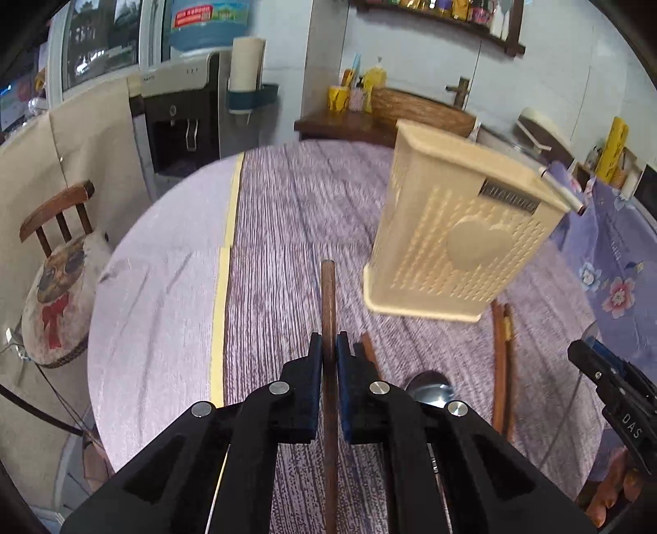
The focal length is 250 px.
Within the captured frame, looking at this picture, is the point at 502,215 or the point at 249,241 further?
the point at 249,241

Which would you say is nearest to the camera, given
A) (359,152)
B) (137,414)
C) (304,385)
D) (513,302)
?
(304,385)

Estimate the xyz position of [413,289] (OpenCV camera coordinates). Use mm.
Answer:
(71, 11, 204)

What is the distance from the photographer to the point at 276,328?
0.203 meters

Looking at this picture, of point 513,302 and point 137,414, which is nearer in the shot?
point 137,414

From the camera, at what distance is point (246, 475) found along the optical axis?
0.040m

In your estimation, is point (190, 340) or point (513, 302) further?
point (513, 302)

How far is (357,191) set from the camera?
370 mm

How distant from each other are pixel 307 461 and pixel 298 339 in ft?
0.324

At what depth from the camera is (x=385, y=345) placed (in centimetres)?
20.4

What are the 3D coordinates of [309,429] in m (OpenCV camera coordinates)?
(-0.005, 0.043, 0.061)

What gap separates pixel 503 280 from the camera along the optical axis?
185mm

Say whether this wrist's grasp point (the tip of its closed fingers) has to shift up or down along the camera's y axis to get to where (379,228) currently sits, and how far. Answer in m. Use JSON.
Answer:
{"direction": "up", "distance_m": 0.075}

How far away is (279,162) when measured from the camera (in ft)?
1.364

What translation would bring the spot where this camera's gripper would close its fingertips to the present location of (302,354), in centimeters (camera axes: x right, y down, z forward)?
(-2.1, 2.8, 6.1)

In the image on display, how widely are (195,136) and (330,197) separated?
0.555 meters

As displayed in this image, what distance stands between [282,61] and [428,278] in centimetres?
83.6

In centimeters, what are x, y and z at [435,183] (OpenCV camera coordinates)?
(6.1, -5.3, 12.9)

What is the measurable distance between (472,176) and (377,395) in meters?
0.127

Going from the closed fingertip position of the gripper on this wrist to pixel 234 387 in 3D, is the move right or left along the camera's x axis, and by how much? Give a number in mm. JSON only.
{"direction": "left", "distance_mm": 70}

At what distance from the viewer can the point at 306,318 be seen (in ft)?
0.702

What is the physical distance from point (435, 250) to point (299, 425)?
0.148 meters

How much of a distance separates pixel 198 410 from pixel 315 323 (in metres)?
0.155

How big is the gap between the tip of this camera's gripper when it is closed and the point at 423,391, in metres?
0.089

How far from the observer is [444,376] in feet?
0.555

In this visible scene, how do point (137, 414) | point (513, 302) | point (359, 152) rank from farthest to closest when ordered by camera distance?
point (359, 152)
point (513, 302)
point (137, 414)

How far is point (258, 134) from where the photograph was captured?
80.1cm
